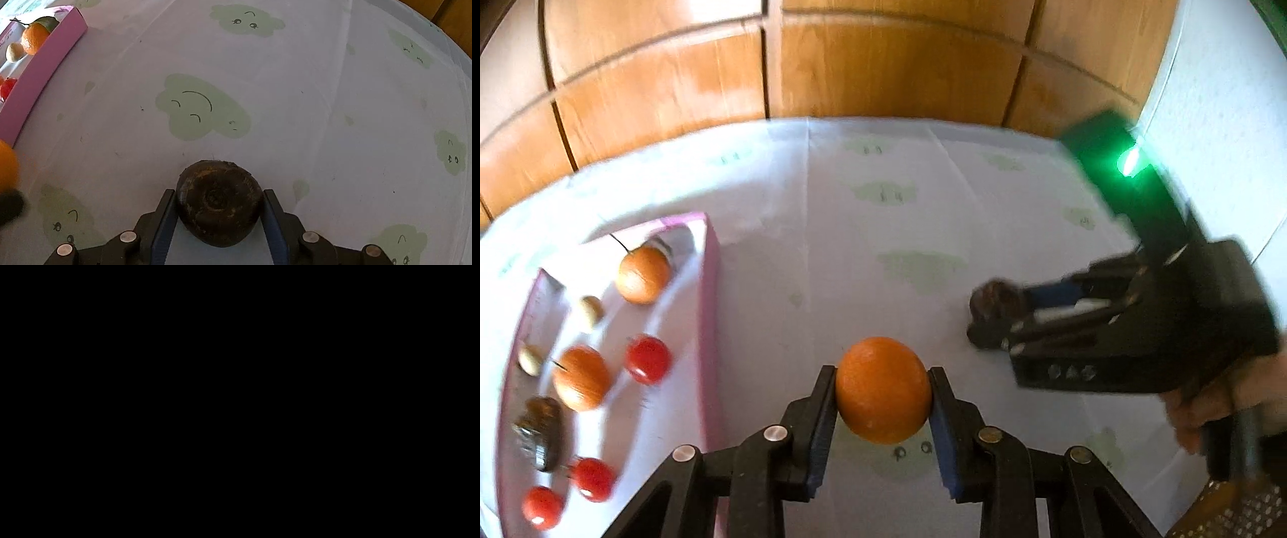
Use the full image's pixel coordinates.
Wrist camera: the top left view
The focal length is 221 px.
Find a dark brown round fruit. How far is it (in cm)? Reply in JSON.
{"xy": [219, 202], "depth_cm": 10.2}
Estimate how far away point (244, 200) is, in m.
0.103
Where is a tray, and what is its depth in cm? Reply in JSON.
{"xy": [44, 72], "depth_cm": 14.9}
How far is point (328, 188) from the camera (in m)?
0.122
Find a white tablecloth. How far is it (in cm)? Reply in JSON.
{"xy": [259, 72], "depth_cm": 15.3}
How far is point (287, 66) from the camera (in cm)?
15.5
